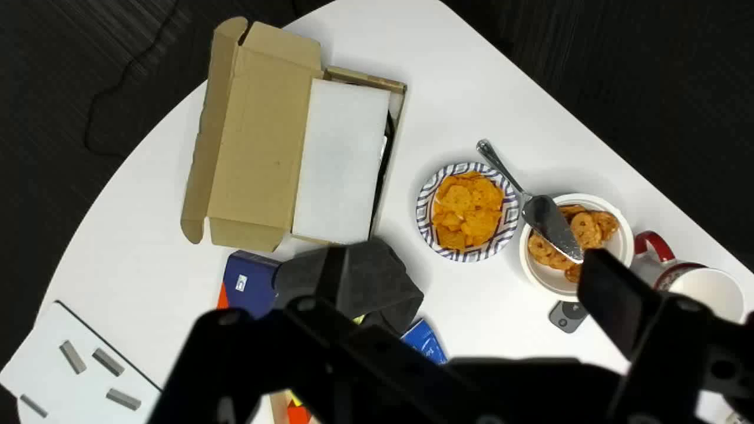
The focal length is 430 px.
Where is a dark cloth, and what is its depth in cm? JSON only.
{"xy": [353, 283], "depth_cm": 64.0}
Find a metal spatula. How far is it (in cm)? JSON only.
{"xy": [547, 221], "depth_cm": 59.2}
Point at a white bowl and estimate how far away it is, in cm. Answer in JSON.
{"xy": [528, 258], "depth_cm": 63.2}
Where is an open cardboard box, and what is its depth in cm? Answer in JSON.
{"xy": [263, 142], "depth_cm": 62.3}
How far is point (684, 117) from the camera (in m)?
1.36
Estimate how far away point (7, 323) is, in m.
1.58
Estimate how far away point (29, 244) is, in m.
1.54
